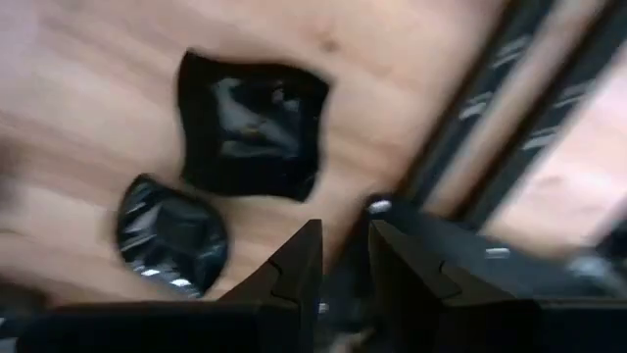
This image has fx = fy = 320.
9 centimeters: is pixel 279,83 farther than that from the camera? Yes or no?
yes
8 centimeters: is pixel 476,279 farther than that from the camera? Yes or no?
no
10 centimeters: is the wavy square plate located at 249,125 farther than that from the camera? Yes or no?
yes
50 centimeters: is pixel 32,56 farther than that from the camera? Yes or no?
no
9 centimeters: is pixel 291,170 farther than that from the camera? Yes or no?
yes
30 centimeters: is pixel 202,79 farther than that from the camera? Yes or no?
no
